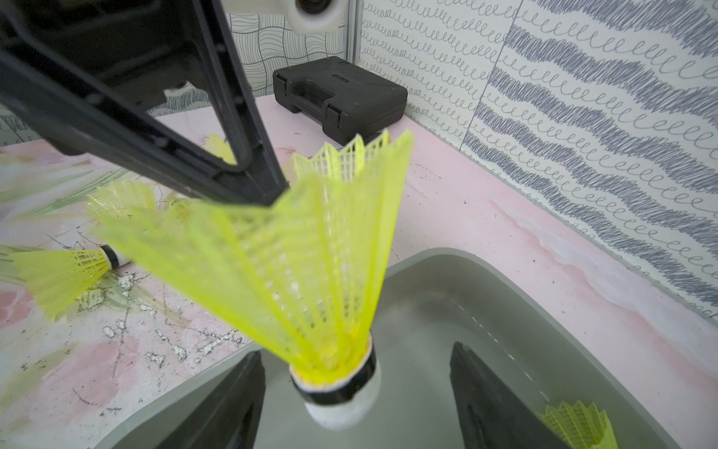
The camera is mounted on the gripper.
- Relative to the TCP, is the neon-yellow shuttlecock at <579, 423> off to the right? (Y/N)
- Y
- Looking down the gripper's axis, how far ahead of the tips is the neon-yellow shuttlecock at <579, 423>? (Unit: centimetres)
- ~5.1 centimeters
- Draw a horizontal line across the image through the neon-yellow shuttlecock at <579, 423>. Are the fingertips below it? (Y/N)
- N
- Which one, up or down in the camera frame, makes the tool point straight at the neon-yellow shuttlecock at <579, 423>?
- Down
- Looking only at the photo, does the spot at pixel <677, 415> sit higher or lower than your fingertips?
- Lower
